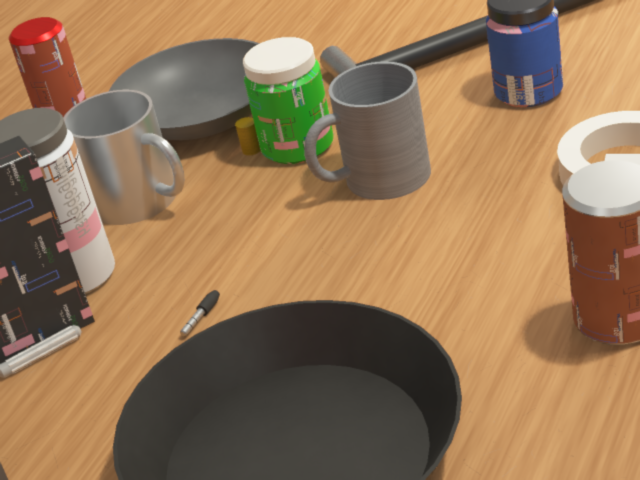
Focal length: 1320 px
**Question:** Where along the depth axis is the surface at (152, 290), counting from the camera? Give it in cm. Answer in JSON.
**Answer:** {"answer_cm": 111.2}

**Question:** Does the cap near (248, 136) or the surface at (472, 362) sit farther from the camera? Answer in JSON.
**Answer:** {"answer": "cap near (248, 136)"}

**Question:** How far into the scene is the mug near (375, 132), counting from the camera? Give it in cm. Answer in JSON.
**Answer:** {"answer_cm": 112.0}

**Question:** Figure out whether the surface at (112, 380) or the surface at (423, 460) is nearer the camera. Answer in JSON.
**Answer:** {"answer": "surface at (423, 460)"}

